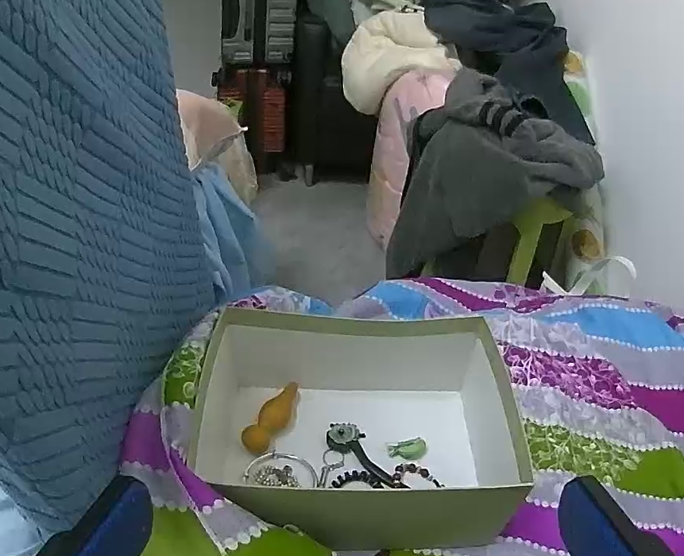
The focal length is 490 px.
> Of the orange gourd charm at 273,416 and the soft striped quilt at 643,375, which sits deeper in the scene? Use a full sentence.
Measured from the camera, the farther of the orange gourd charm at 273,416 and the soft striped quilt at 643,375 is the soft striped quilt.
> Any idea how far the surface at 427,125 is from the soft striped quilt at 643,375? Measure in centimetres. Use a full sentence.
A straight line from the surface at 427,125 to the soft striped quilt at 643,375 would be 73.9 cm long.
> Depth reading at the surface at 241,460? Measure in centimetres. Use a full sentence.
The surface at 241,460 appears at a camera distance of 41.7 cm.
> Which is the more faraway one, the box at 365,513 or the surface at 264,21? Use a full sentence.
Depth comparison of the box at 365,513 and the surface at 264,21: the farther is the surface at 264,21.
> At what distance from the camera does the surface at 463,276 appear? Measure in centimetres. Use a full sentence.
The camera is separated from the surface at 463,276 by 113.7 cm.
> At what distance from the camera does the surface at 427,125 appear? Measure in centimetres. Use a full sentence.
The distance from the camera to the surface at 427,125 comes out to 107.3 cm.
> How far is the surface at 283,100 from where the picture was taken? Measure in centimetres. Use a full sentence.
The image puts the surface at 283,100 at a depth of 169.2 cm.
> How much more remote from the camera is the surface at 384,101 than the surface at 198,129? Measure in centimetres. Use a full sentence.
From the viewpoint, the surface at 384,101 is farther than the surface at 198,129 by approximately 78.9 cm.
